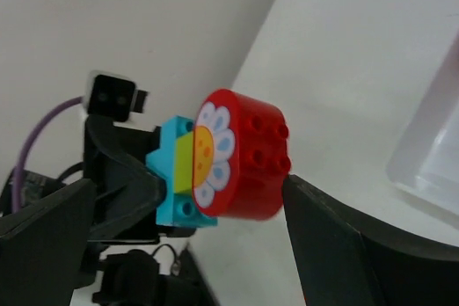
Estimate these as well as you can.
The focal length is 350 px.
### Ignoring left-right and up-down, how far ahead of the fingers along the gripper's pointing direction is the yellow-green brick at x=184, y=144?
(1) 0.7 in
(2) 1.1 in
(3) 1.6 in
3

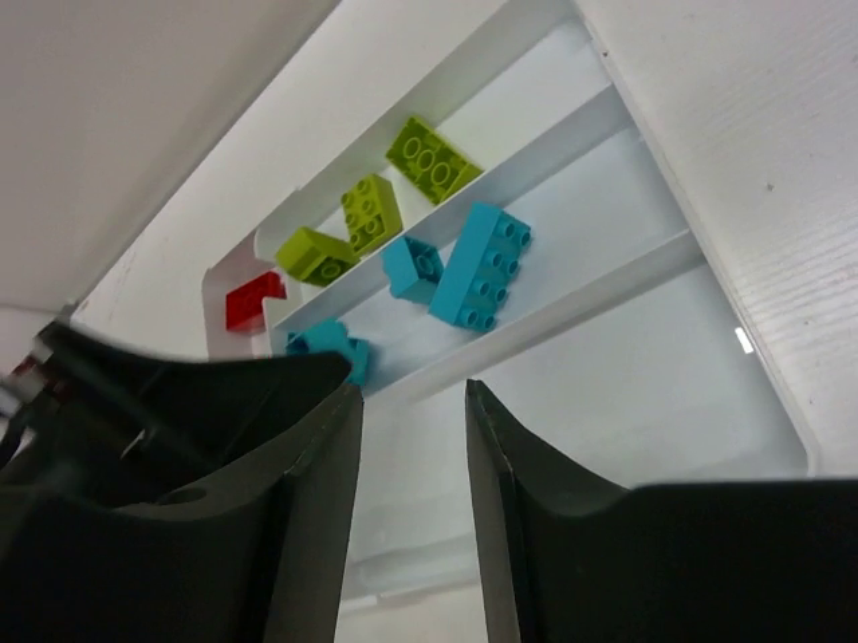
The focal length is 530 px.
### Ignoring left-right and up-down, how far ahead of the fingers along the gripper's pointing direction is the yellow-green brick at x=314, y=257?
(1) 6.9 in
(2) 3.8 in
1

